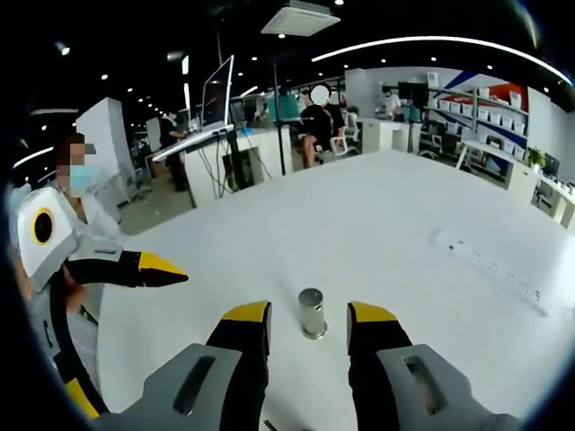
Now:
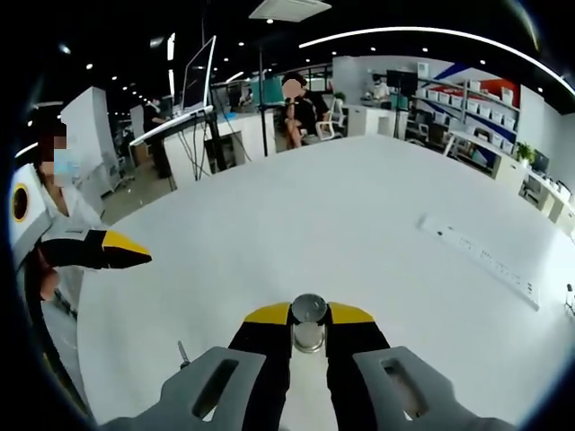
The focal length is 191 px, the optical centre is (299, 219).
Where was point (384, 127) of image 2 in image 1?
[397, 140]
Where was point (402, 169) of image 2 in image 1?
[416, 185]
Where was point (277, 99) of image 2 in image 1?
[292, 115]
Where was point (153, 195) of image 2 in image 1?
[171, 207]
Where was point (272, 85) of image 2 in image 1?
[287, 101]
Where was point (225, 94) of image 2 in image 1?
[240, 109]
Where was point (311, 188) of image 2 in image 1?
[331, 206]
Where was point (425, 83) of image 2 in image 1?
[436, 94]
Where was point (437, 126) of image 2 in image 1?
[450, 136]
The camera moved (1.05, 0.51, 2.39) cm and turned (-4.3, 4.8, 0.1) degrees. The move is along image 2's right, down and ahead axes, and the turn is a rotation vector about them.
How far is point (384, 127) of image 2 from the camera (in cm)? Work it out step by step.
Match in image 1: (397, 140)
Lens distortion: too large to triangulate
Depth ~ 303.7 cm
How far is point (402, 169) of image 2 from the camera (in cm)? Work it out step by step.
Match in image 1: (416, 185)
Lens distortion: too large to triangulate
Depth ~ 44.2 cm
